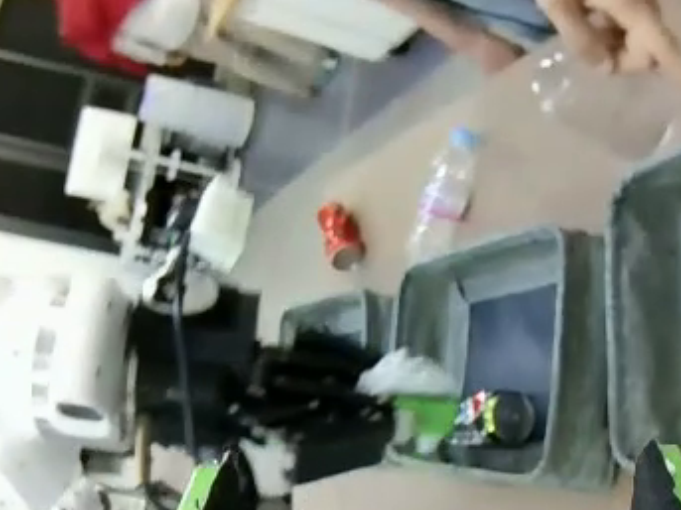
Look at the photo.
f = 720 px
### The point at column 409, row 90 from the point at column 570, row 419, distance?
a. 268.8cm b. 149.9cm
a

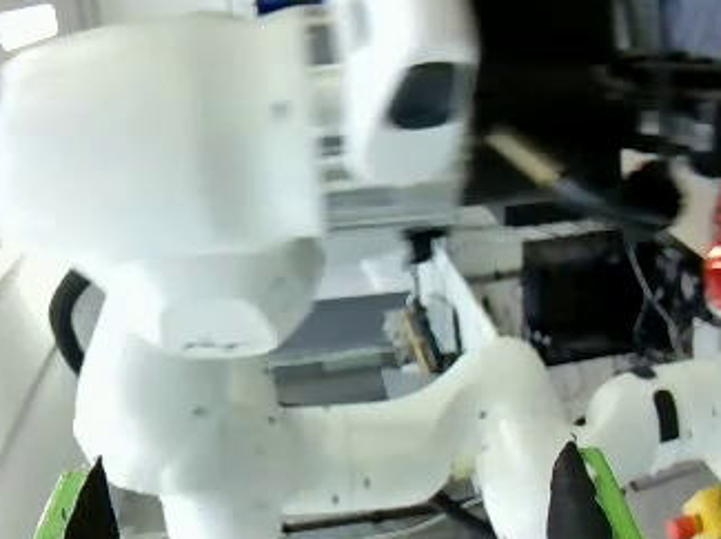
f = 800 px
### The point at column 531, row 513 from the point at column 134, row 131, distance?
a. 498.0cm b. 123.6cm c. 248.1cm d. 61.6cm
d

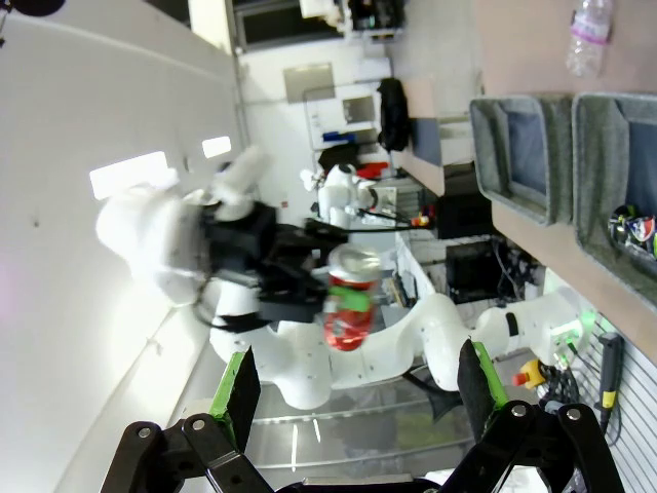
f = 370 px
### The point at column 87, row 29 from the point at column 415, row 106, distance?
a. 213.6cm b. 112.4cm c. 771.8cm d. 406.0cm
a

